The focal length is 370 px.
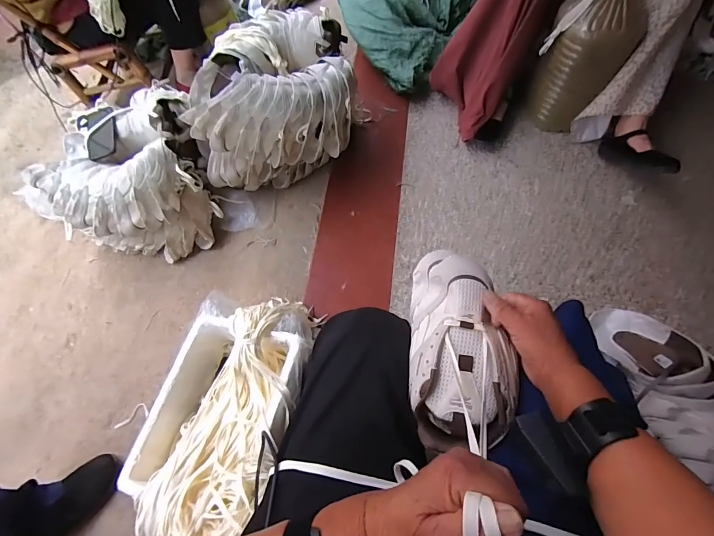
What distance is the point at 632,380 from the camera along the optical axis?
74.5 centimetres

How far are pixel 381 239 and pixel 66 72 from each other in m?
1.20

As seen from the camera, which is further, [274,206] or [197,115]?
[274,206]

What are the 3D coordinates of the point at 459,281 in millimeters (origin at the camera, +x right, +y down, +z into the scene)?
(120, 15, 434)

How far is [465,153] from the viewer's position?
3.700 feet

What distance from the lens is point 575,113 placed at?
1075 millimetres

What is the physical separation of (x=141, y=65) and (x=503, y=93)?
3.780 ft

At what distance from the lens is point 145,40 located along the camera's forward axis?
4.755ft

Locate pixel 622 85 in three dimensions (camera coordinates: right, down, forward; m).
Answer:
(0.692, -0.476, 0.973)

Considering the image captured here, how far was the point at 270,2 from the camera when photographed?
1607 mm

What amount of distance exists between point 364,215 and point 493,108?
485mm

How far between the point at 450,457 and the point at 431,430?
18.4cm

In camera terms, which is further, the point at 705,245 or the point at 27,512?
the point at 705,245

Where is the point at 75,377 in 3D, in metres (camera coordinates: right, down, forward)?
(-0.732, 0.285, 0.960)

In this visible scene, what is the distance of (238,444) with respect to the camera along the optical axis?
2.104 ft

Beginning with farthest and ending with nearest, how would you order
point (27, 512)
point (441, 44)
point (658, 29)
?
point (441, 44) → point (658, 29) → point (27, 512)

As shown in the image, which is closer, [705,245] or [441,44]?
[705,245]

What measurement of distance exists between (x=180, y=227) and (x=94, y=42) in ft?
2.31

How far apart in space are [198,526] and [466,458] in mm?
514

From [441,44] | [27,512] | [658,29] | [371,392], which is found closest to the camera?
[371,392]

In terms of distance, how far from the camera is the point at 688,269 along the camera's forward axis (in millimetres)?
913

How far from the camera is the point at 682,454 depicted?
638 mm

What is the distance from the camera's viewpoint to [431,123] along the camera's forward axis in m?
1.18
